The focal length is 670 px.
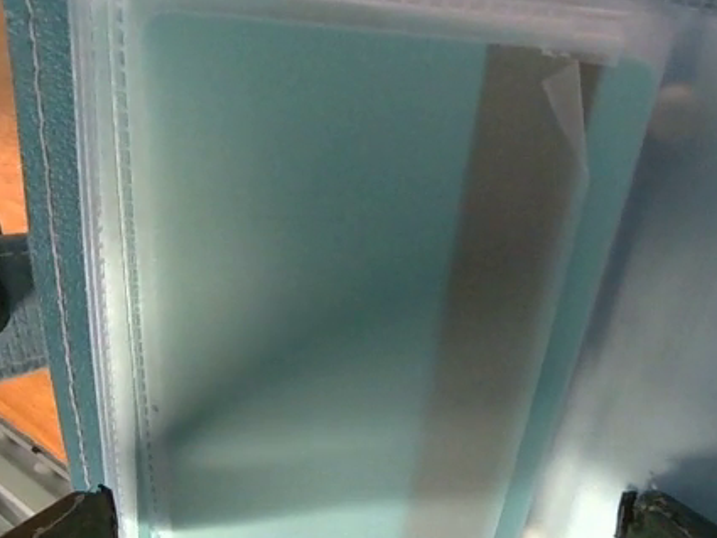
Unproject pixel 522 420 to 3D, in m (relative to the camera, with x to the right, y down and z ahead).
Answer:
(0.022, 0.020, 0.089)

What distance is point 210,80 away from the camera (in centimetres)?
6.8

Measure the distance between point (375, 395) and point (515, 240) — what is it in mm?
27

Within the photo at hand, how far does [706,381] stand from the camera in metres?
0.09

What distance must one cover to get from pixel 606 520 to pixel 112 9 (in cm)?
9.9

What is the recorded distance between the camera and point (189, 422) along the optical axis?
0.09 meters

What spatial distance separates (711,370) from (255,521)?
6.7 centimetres

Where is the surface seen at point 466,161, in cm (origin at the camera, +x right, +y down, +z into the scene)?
(1.1, -1.1, 7.1)

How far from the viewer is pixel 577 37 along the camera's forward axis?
0.216 ft

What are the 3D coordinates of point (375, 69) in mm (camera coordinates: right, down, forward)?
(2, -20, 67)

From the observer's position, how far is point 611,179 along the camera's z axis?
0.237 ft

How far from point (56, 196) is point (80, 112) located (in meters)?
0.01

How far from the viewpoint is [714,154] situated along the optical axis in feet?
0.26

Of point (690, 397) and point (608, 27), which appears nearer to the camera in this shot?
point (608, 27)

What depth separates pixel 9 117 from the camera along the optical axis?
165mm

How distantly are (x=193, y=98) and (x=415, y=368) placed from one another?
0.04 metres

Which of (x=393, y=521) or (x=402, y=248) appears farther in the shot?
(x=393, y=521)

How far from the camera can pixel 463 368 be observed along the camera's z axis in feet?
0.28

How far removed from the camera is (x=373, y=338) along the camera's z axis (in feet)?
0.27

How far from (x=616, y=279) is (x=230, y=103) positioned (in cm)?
5.5

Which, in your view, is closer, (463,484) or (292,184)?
(292,184)
